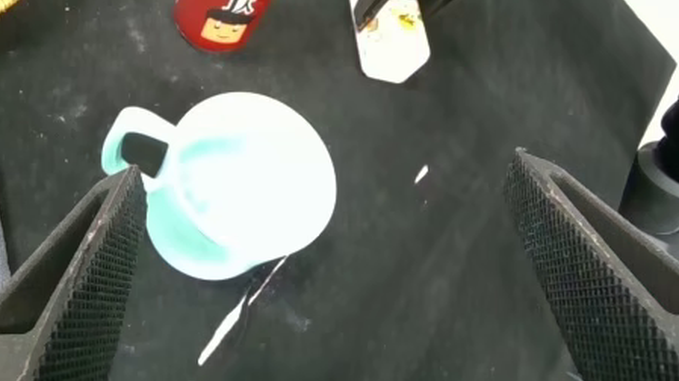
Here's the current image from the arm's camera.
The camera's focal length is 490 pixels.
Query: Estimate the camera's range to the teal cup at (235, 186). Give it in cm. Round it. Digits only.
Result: 21
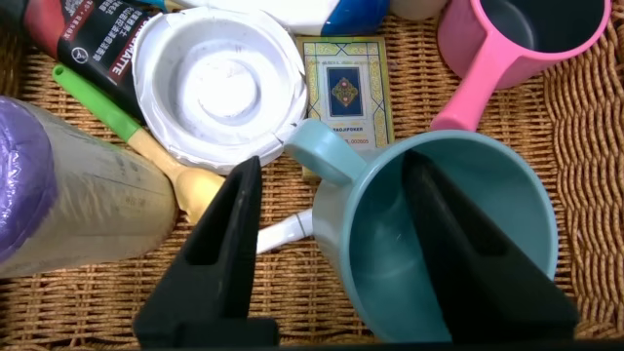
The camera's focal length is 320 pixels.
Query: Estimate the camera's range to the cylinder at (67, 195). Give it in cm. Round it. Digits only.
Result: 11
